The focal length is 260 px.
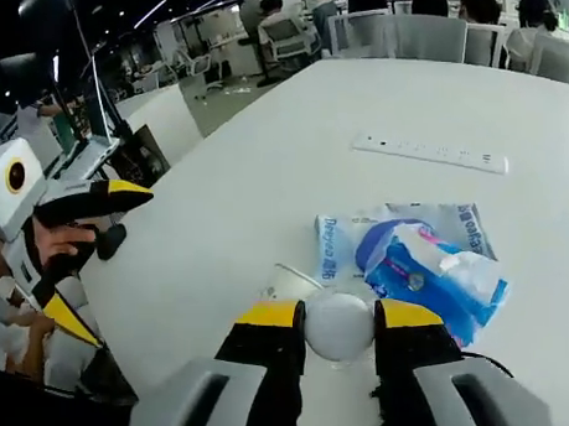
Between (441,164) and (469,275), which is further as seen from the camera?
(441,164)

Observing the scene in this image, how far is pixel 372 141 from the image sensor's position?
48.9cm

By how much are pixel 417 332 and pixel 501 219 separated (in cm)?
32.1

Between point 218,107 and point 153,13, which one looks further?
point 153,13

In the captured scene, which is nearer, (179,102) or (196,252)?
(196,252)

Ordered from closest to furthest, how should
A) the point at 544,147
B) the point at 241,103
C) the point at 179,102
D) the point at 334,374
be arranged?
the point at 334,374 → the point at 544,147 → the point at 179,102 → the point at 241,103

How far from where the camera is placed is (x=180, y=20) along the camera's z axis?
4.239 meters

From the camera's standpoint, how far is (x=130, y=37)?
398.3cm

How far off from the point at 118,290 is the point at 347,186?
1.583 feet

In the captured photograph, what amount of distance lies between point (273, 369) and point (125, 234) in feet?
1.973

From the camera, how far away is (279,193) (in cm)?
46.8

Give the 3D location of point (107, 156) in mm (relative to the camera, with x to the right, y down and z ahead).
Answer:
(-504, -136, 598)

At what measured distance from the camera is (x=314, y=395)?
8.96 inches

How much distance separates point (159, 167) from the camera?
224.8 cm

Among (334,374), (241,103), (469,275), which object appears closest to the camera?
(469,275)

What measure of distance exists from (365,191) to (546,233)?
297 mm

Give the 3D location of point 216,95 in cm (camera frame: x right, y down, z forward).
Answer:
(-120.1, -189.1, 396.0)

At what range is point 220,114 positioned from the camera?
3.163m

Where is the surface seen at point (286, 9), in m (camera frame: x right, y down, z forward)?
(-0.084, -2.335, 2.373)

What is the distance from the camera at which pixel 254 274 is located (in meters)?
0.365

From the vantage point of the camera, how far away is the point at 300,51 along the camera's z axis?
2708 millimetres

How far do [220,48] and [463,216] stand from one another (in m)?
5.099

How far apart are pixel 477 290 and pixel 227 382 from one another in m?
0.223
